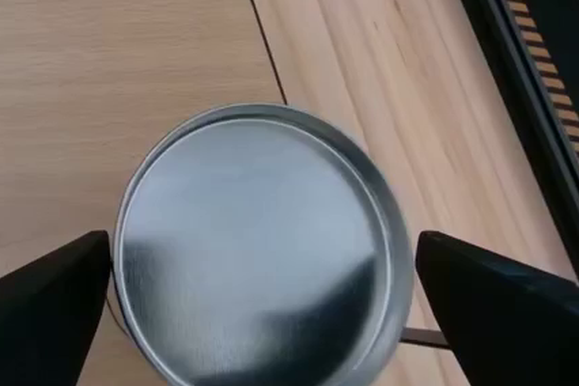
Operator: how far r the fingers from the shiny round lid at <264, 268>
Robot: The gap is 1.2 centimetres.
